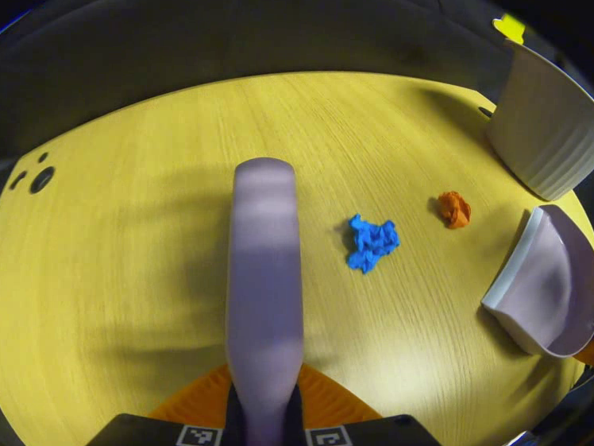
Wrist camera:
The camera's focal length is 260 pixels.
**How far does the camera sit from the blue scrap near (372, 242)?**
7.5 in

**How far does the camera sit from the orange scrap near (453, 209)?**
8.4 in

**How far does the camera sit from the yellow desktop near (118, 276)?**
6.8 in

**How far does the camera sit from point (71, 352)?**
5.1 in

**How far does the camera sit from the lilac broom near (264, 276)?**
4.3 in

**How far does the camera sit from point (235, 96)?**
12.1 in

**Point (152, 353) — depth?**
5.7 in

